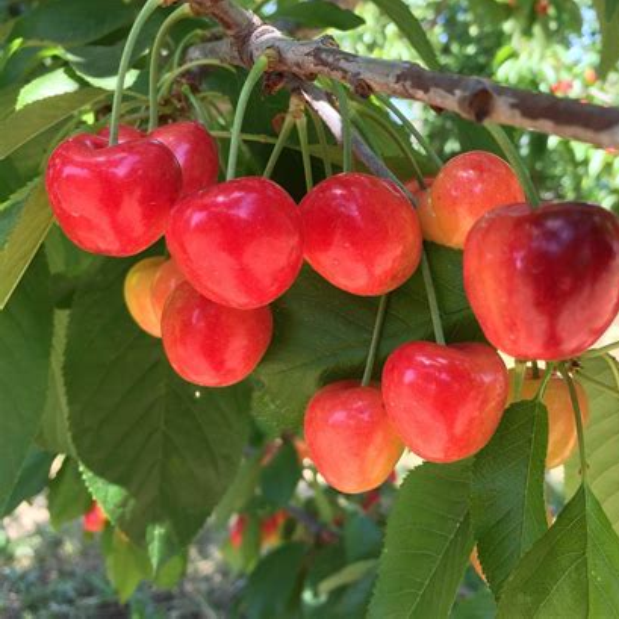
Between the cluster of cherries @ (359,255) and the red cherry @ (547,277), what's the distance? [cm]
Around 4.3 cm, point to point.
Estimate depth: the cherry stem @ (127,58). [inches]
The cherry stem @ (127,58) sits about 10.5 in away.
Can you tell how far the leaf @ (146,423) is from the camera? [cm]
I'd say 33.2 cm.
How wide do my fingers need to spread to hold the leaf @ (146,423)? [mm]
Around 41 mm, I'd say.
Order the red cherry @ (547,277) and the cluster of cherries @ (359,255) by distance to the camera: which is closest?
Should be the red cherry.
